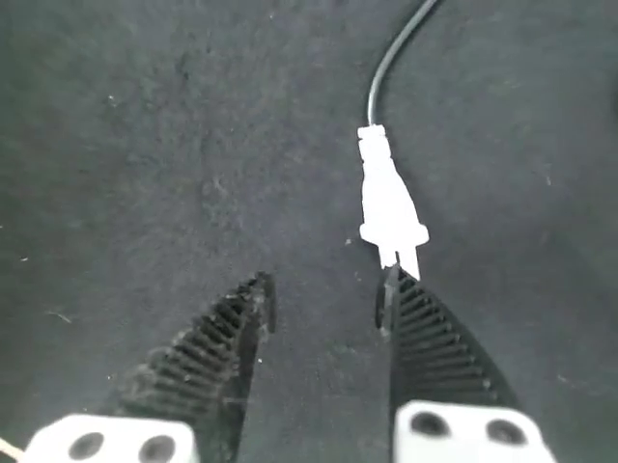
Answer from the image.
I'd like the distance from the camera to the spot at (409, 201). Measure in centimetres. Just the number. 15.9
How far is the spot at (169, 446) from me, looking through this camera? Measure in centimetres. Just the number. 7.5
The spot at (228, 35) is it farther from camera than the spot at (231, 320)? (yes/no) Yes
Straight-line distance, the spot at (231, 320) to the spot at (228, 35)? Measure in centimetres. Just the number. 8.9
